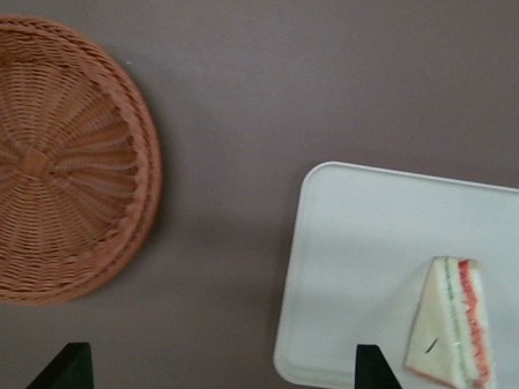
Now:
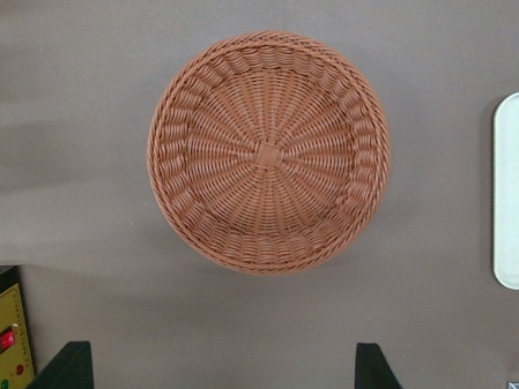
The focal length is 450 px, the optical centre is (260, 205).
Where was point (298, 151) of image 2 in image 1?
[70, 167]
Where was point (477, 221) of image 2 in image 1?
[269, 295]
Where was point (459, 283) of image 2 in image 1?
[237, 360]
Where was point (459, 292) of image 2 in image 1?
[235, 371]
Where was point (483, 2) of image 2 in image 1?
[315, 52]
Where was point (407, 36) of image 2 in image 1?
[224, 68]
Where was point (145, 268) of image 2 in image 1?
out of view
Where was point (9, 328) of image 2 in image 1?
out of view
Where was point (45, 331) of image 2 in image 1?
out of view
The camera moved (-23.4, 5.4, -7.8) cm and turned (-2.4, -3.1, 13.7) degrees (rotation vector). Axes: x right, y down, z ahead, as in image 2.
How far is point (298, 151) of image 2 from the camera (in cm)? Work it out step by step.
In image 1: (70, 167)
Lens distortion: small
Corrected for the turn = (70, 167) rotated by (2.4, 3.1, -13.7) degrees = (92, 192)
Shift in x = 92 − 298 = -206 px
Pixels from centre = 92 − 260 = -168 px
Depth = (focal length × move right − pixels from centre × move ahead) / shift = (450 × (-23.4) − (-168) × (-7.8)) / (-206) = (-10530 − 1310.4) / (-206) = -11840.4 / (-206) = 57.5 cm
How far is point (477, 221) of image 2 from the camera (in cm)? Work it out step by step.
In image 1: (269, 295)
Lens distortion: small
Corrected for the turn = (269, 295) rotated by (2.4, 3.1, -13.7) degrees = (312, 268)
Shift in x = 312 − 477 = -165 px
Pixels from centre = 312 − 260 = 52 px
Depth = (focal length × move right − pixels from centre × move ahead) / shift = (450 × (-23.4) − 52 × (-7.8)) / (-165) = (-10530 − (-405.6)) / (-165) = -10124.4 / (-165) = 61.4 cm
